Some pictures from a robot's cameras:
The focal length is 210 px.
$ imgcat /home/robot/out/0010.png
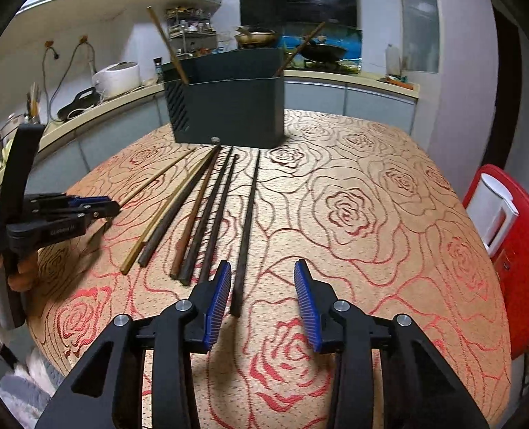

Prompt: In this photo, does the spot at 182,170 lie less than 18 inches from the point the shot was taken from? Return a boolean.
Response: true

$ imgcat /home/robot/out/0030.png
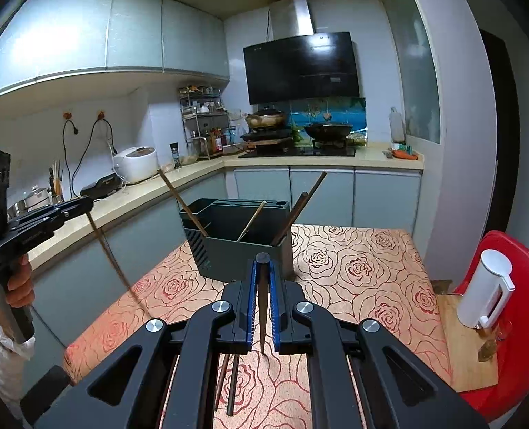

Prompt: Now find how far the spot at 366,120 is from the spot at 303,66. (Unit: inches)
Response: around 23.9 inches

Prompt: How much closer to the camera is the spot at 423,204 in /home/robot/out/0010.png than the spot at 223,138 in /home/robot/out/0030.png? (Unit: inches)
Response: 55.7 inches

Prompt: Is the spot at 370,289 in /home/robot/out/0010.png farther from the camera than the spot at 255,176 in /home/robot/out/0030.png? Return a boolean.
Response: false

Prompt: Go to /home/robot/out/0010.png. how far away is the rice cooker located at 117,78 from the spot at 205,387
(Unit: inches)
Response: around 51.3 inches

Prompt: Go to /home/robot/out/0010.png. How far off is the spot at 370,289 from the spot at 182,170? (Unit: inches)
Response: around 10.7 inches

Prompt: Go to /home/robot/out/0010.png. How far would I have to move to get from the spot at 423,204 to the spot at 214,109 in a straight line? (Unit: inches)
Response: around 13.1 inches

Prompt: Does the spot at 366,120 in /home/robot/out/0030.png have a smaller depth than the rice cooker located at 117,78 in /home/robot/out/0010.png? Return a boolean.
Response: false

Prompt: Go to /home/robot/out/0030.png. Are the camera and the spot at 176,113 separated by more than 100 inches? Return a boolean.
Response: false

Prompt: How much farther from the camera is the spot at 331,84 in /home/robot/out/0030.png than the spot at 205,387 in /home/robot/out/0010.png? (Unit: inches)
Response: 44.8 inches

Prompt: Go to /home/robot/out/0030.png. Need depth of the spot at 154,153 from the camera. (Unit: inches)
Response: around 44.7 inches

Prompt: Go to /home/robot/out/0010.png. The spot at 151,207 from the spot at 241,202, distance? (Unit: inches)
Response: around 4.1 inches

